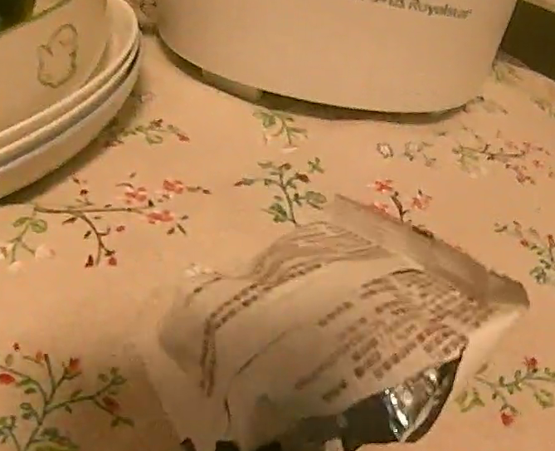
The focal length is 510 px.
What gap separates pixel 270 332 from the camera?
0.418 feet

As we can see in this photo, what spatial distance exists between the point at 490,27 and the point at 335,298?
0.205 m

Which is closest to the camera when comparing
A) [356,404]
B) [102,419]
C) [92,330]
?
[356,404]

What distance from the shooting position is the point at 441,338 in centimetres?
11.4

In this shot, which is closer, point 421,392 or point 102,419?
point 421,392

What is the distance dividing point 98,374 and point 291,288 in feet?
0.217

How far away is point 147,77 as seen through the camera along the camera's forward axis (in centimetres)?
27.8

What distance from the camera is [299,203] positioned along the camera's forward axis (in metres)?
0.213

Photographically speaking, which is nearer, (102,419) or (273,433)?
(273,433)

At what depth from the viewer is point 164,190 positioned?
209mm

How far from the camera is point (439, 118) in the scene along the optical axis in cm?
29.0

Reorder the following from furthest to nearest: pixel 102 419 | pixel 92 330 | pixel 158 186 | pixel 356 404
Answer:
pixel 158 186
pixel 92 330
pixel 102 419
pixel 356 404

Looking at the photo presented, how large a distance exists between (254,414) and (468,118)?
248 millimetres

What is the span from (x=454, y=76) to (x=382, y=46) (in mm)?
54

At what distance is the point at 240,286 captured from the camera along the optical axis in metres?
0.142

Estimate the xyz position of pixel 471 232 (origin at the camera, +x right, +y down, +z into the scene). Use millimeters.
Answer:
(86, 1, 216)

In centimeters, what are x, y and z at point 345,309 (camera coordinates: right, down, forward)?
(1.7, 2.0, 12.5)

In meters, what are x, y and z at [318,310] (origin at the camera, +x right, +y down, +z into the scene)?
(0.010, 0.021, 0.126)

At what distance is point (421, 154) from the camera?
256mm

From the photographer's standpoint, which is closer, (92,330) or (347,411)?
(347,411)

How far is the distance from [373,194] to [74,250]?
12.8cm

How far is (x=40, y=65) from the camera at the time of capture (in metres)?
0.168

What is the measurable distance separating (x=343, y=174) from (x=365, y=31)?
0.069 m
